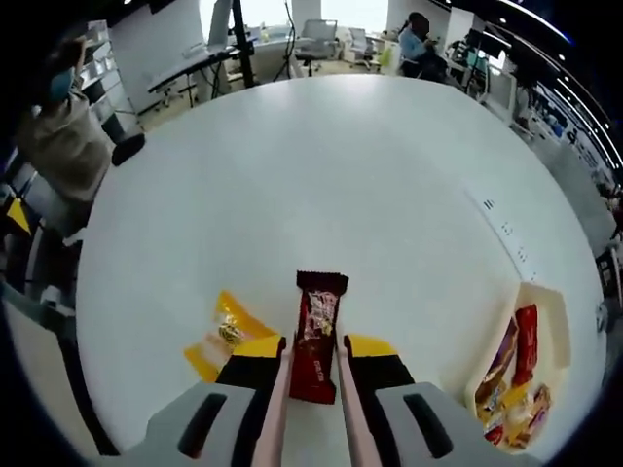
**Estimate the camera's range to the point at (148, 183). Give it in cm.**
22.2 cm

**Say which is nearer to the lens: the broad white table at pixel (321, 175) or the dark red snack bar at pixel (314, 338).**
the dark red snack bar

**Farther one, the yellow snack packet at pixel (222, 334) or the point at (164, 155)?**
the point at (164, 155)

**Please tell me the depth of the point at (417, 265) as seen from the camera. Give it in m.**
0.164 m

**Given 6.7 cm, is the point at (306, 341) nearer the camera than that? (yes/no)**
no

